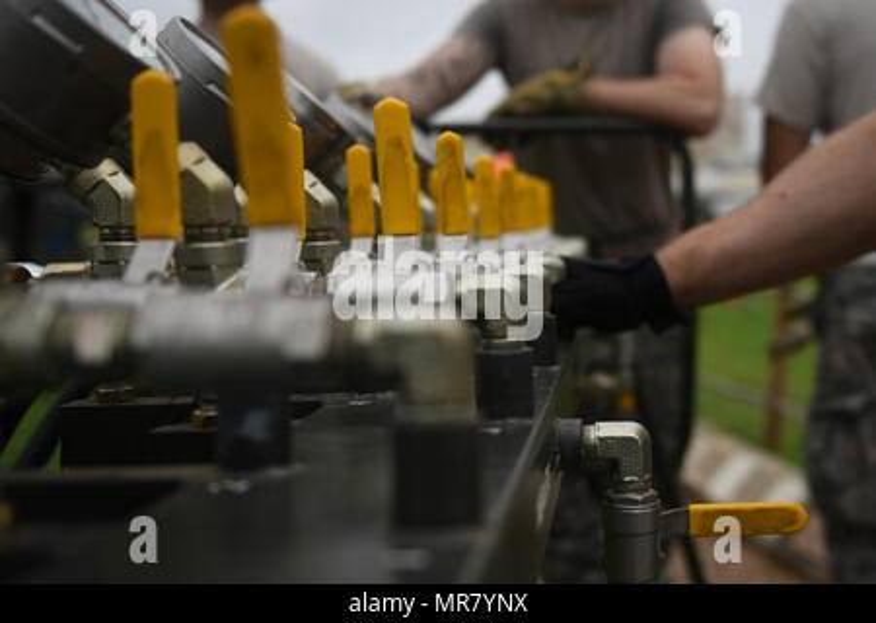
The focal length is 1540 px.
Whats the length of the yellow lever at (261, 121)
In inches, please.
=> 3.7 in
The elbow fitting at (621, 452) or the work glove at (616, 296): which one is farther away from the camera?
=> the work glove
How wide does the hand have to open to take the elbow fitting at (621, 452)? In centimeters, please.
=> 2.7 cm
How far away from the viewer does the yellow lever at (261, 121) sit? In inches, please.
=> 26.0 in
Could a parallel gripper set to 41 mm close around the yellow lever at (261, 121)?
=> yes
